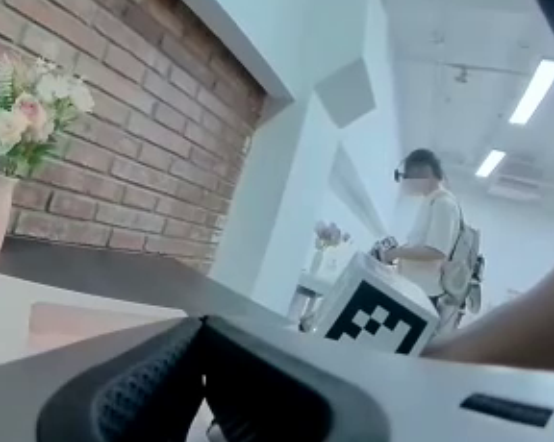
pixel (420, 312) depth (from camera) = 182 millimeters
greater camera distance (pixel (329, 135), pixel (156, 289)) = Pixel (329, 135)
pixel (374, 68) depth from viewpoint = 1122 millimeters
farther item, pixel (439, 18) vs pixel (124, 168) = Pixel (439, 18)
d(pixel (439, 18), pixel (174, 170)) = 2796 millimeters
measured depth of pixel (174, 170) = 782 millimeters
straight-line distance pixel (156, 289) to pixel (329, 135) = 1025 millimeters
